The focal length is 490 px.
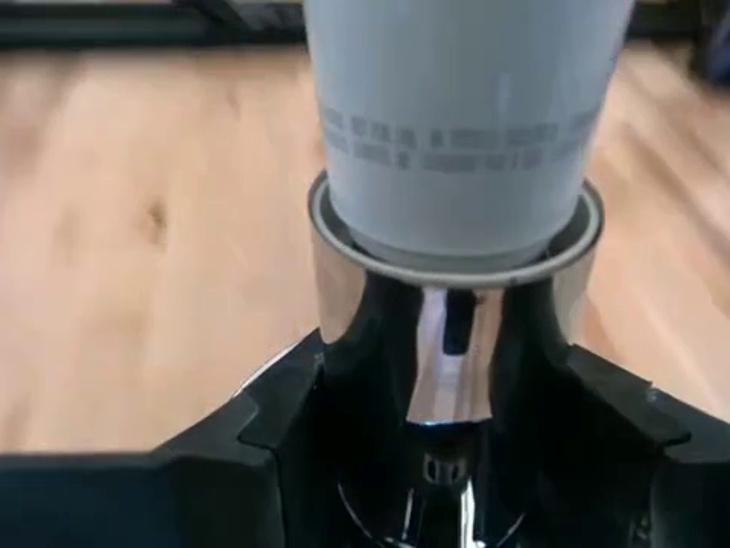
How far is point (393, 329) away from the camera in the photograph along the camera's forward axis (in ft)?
0.220

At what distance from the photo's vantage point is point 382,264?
0.065m

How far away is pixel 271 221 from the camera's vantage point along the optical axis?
0.291 meters

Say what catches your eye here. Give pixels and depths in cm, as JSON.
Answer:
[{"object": "round silver socket", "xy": [449, 289], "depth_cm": 6.2}]

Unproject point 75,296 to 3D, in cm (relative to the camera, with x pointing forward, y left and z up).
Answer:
(25.4, 14.6, -1.1)

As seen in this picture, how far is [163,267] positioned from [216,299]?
0.038 metres

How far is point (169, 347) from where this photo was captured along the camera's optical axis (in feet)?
0.772

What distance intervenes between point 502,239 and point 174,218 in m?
0.265

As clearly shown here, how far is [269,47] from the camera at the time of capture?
1.411 ft

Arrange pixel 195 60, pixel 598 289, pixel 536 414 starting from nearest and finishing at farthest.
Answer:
pixel 536 414 < pixel 598 289 < pixel 195 60

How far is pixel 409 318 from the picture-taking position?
6.5 cm

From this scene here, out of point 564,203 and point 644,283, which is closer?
point 564,203

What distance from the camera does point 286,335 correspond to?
241 millimetres

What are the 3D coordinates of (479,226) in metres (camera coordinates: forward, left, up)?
(0.060, -0.014, 0.006)

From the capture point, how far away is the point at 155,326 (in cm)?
24.3

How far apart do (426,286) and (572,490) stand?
4.7 centimetres

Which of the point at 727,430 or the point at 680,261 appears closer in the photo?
the point at 727,430

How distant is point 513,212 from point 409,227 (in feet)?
0.042
